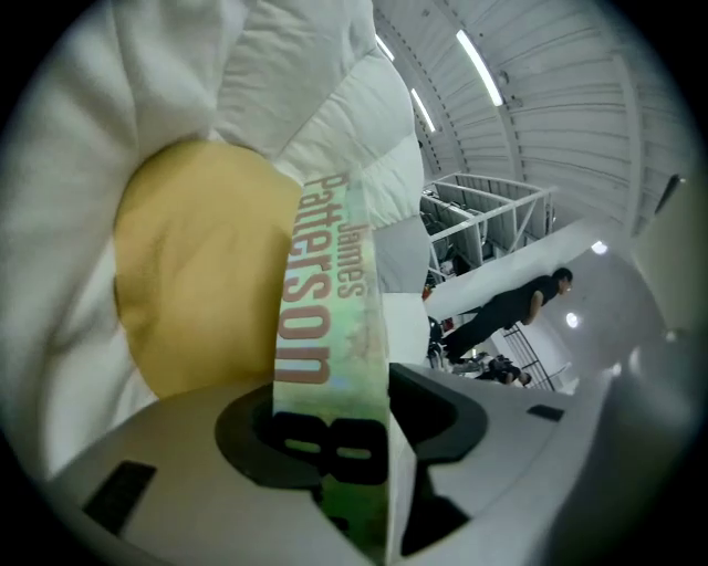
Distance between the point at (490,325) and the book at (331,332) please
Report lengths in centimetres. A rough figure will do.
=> 174
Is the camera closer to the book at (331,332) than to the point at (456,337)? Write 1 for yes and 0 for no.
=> 1
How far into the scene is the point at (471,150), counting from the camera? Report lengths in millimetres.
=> 2962
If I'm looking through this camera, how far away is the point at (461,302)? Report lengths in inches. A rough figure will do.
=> 54
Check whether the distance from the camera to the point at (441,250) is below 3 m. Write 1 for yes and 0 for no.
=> 1
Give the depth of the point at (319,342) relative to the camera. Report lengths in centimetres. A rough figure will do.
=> 8
